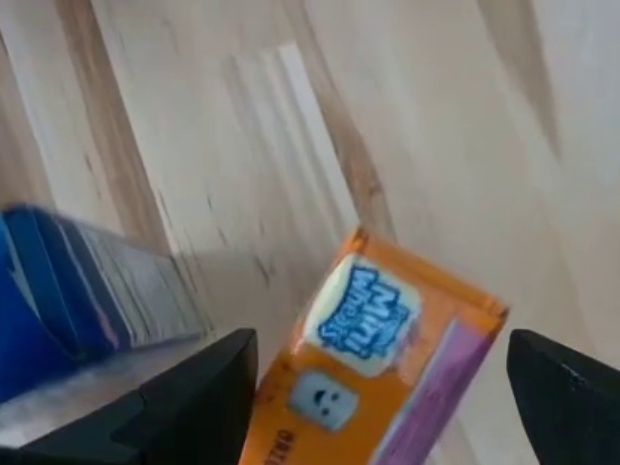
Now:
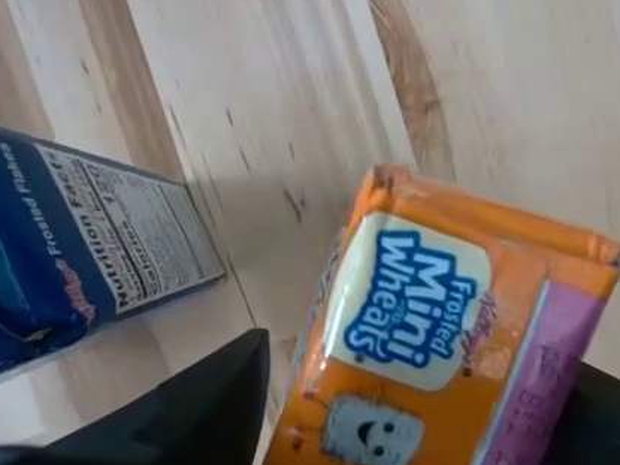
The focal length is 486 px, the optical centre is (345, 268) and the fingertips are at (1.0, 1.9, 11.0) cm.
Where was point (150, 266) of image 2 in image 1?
[150, 316]
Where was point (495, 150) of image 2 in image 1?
[426, 223]
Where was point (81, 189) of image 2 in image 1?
[104, 257]
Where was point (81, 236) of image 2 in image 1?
[107, 290]
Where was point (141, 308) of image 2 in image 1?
[146, 347]
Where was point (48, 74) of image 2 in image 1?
[57, 168]
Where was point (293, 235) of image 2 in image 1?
[263, 295]
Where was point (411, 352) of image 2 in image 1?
[359, 348]
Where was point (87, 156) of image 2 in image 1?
[106, 234]
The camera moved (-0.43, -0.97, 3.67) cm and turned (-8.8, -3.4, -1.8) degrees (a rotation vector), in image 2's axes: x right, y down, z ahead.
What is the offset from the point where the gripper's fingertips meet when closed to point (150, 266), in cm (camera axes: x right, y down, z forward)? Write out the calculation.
Same point in image 1: (150, 316)
Lens distortion: small
Corrected for the turn = (150, 316) rotated by (8.8, 3.4, 1.8) degrees = (183, 235)
Parallax in x = 183 - 150 = 33 px
Pixels from centre = 183 - 345 = -162 px
Depth = (focal length * move right - pixels from centre * move ahead) / parallax = (486 * (-0.43) - (-162) * 3.67) / 33 = (-208.98 - (-594.54)) / 33 = 385.56 / 33 = 11.7 cm
Right of the camera = (x - centre x) * depth / focal length = (150 - 345) * 11.7 / 486 = -4.7 cm
Down from the camera = (y - centre y) * depth / focal length = (266 - 268) * 11.7 / 486 = 0.0 cm
Offset = (right, down, depth) - fingertips = (-4.7, 0.0, 11.7) - (1.0, 1.9, 11.0) = (-5.7, -1.9, 0.7) cm
Between the fingers? no
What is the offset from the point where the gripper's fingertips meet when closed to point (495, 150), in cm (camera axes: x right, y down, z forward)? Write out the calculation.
Same point in image 1: (426, 223)
Lens distortion: small
Corrected for the turn = (426, 223) rotated by (8.8, 3.4, 1.8) degrees = (461, 148)
Parallax in x = 461 - 495 = -34 px
Pixels from centre = 461 - 345 = 116 px
Depth = (focal length * move right - pixels from centre * move ahead) / parallax = (486 * (-0.43) - 116 * 3.67) / (-34) = (-208.98 - 425.72) / (-34) = -634.7 / (-34) = 18.7 cm
Right of the camera = (x - centre x) * depth / focal length = (495 - 345) * 18.7 / 486 = 5.8 cm
Down from the camera = (y - centre y) * depth / focal length = (150 - 268) * 18.7 / 486 = -4.5 cm
Offset = (right, down, depth) - fingertips = (5.8, -4.5, 18.7) - (1.0, 1.9, 11.0) = (4.8, -6.4, 7.7) cm
Between the fingers? no
